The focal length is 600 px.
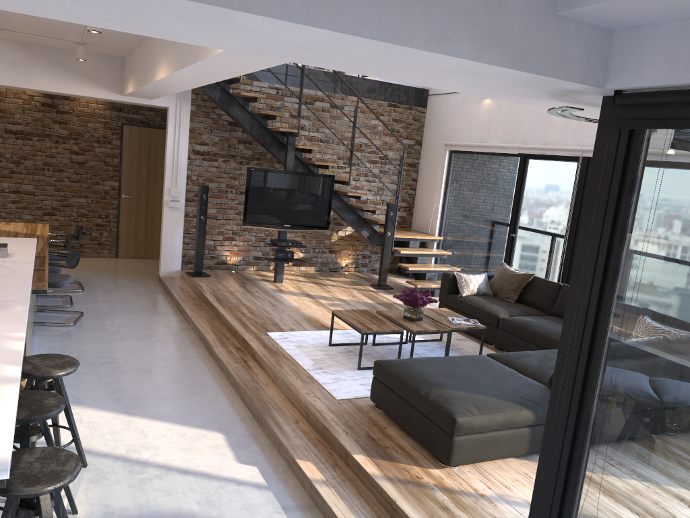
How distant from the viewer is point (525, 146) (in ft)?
24.3

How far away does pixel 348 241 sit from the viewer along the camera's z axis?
934cm

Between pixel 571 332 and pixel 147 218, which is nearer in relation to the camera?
pixel 571 332

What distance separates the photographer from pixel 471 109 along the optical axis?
27.7 feet

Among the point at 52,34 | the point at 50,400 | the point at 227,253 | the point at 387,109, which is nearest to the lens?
the point at 50,400

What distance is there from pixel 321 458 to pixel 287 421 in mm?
550

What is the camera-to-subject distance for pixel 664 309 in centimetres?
193

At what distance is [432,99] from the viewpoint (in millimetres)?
9322

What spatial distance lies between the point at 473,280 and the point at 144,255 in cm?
559

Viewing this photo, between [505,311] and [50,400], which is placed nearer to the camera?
[50,400]

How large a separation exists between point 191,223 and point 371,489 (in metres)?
5.67

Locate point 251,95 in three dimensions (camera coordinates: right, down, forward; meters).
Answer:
(-1.14, -2.12, 7.32)

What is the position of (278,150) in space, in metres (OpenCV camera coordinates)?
(-0.90, -1.58, 8.06)

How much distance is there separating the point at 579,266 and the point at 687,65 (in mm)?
763

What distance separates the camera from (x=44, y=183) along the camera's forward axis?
8914mm

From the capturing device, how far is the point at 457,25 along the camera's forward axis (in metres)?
1.68

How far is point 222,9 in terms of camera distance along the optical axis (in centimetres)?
142

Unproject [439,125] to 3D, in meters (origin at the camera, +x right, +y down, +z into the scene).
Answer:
(1.45, -2.17, 9.13)

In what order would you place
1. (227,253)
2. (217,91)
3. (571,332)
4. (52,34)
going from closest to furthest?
(571,332) → (52,34) → (217,91) → (227,253)

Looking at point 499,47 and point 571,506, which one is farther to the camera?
point 571,506

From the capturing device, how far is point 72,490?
3.28m

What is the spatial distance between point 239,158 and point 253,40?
671 centimetres

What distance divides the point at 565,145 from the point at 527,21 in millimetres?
5545
